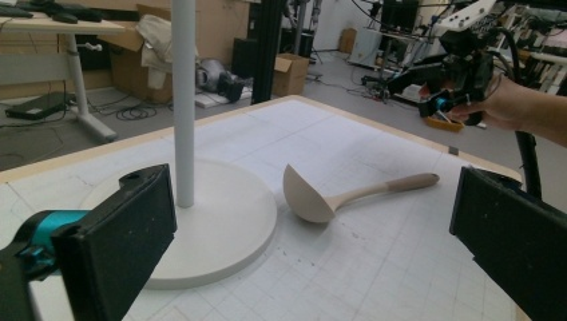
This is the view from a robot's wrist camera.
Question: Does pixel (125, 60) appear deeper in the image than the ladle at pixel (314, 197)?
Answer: yes

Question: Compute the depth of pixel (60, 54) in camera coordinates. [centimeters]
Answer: approximately 154.9 centimeters

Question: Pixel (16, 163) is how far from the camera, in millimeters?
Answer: approximately 1343 millimeters

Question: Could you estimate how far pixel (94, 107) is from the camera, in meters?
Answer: approximately 1.990 meters

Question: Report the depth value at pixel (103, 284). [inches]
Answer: approximately 2.2 inches

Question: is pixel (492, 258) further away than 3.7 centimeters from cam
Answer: yes

